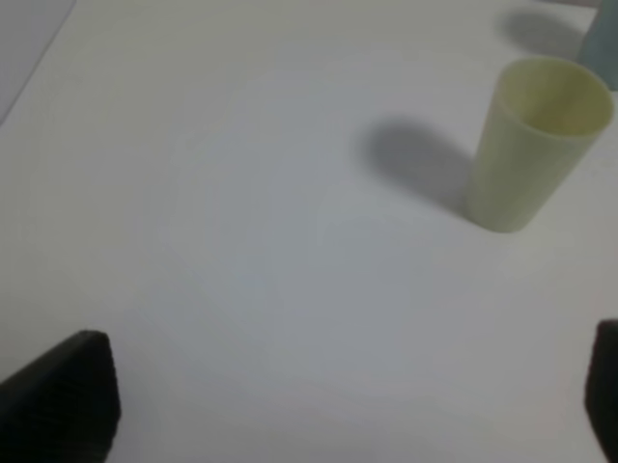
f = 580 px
the spot at [377, 264] distance from viewpoint (inches): 14.4
the spot at [266, 90] camera distance (inches): 18.4
far object the pale green tumbler at [535, 145] vs the spot at [130, 78]: spot at [130, 78]
distance camera to the spot at [103, 265] (inches): 13.9
the spot at [242, 360] range from camera (inches): 12.6
distance from camera to the spot at [148, 323] (inches): 13.0
